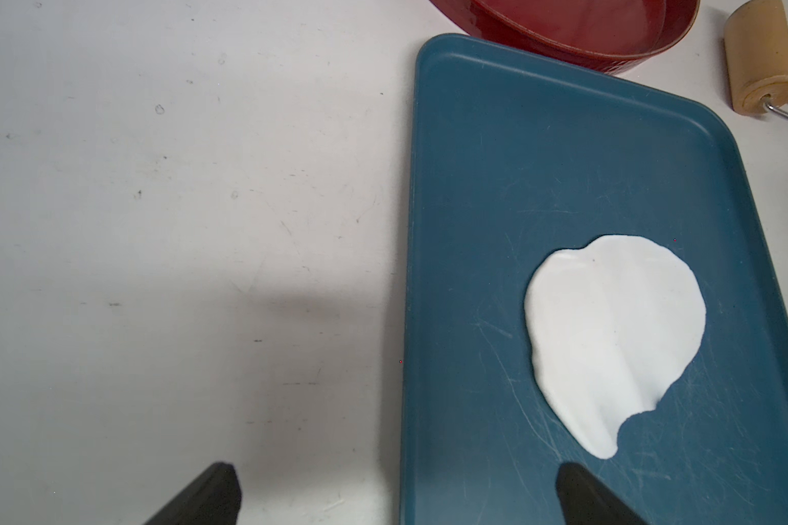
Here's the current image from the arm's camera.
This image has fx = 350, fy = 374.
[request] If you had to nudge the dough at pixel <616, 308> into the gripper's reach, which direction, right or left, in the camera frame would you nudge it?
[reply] Left
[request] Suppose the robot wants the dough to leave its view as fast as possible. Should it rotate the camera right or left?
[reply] Left
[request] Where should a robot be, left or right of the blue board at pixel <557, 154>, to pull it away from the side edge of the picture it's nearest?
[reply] Left
